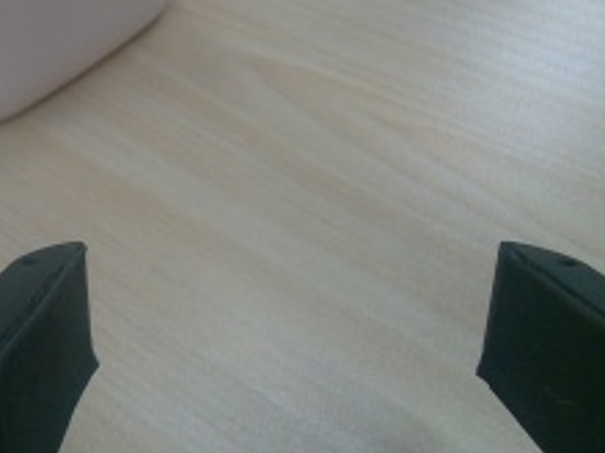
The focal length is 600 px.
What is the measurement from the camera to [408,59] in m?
0.209

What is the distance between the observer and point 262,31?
0.709 feet

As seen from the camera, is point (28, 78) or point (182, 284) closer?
point (182, 284)

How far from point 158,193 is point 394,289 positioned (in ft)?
0.234

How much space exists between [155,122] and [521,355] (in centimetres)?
13.4

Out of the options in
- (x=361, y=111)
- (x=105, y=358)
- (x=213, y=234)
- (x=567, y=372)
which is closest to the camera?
(x=567, y=372)

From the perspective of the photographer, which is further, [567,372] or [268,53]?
[268,53]

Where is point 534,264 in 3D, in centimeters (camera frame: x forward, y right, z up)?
(9.1, 3.3, -0.6)

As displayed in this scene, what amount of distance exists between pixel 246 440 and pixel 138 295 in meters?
0.046

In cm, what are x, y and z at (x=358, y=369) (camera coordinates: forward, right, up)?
(14.1, 1.3, -3.3)

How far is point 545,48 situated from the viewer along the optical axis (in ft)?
0.702

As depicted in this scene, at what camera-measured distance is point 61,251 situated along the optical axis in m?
0.090

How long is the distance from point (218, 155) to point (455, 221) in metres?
0.071

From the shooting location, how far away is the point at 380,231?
16.5 centimetres

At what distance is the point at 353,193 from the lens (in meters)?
0.173

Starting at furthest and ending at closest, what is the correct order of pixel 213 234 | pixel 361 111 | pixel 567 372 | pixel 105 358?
pixel 361 111, pixel 213 234, pixel 105 358, pixel 567 372

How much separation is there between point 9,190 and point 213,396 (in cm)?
9.0

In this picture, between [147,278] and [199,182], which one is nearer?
[147,278]

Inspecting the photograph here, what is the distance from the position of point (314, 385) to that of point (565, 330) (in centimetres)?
6.8

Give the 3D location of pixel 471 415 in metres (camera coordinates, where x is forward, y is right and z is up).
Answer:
(0.137, 0.037, -0.042)

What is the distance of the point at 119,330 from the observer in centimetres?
14.4

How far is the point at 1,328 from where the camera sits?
0.067 meters

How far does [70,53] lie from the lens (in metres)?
0.190
